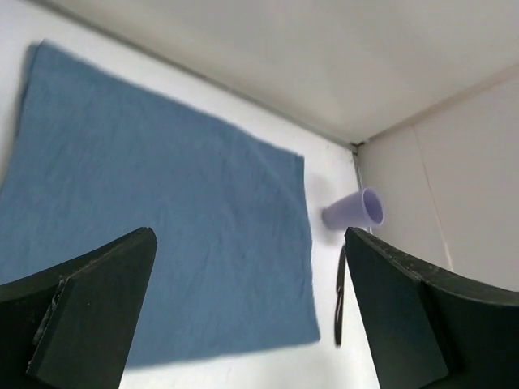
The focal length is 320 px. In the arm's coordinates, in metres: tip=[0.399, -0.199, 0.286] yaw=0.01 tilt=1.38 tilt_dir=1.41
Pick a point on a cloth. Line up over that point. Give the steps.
Cloth: pixel (112, 158)
Where the gripper would land: (87, 294)
Offset right in the picture ≈ -0.006 m (measured parallel to the ground, though from here the point appears right of the landing spot)
Offset up in the picture ≈ 0.161 m
Picture right, in the arm's axes = (cos(yaw), sin(yaw)) = (cos(0.01), sin(0.01)) = (1.000, 0.010)
Picture up, in the arm's axes = (-sin(yaw), cos(yaw)) = (-0.010, 1.000)
Move = offset right · picture right + offset up · picture up = -0.006 · (1.000, 0.010) + 0.161 · (-0.010, 1.000) = (-0.008, 0.161) m
New position = tip + move = (0.399, -0.199) + (-0.008, 0.161) = (0.391, -0.038) m
Length of the move = √((-0.008)² + 0.161²) = 0.161 m
Lined up before the move (within 0.02 m)? 0.161 ≥ 0.02, so no
